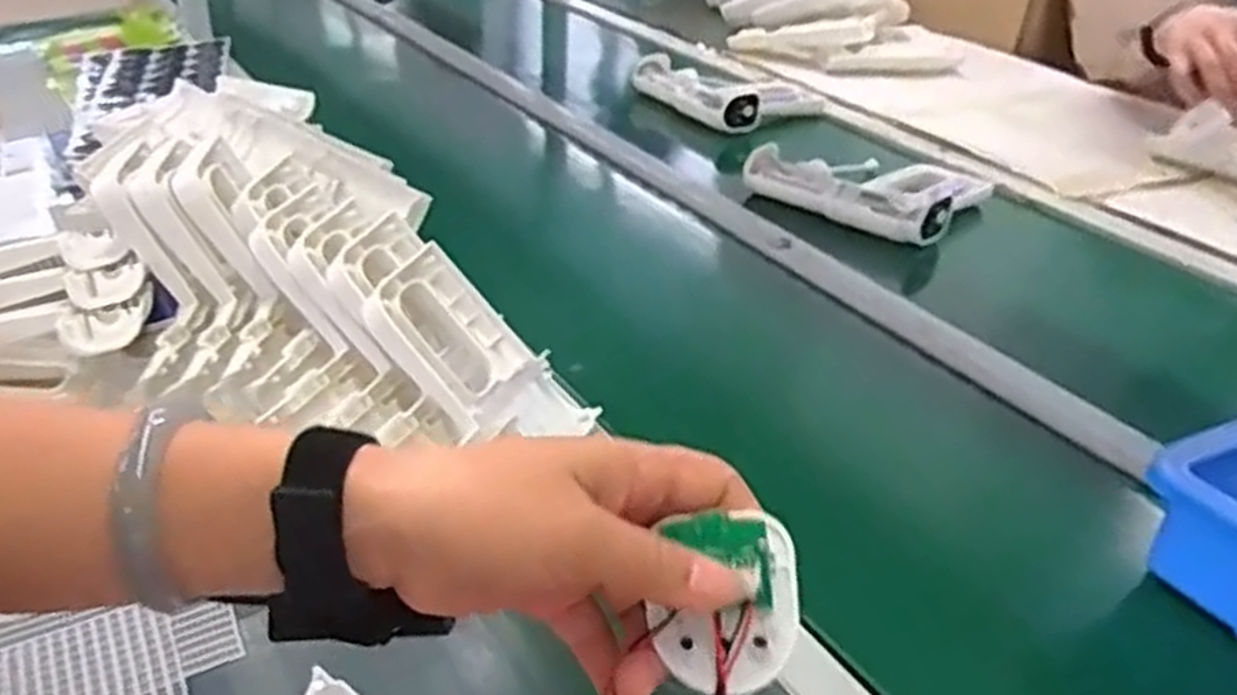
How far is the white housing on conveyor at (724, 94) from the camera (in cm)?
137.1
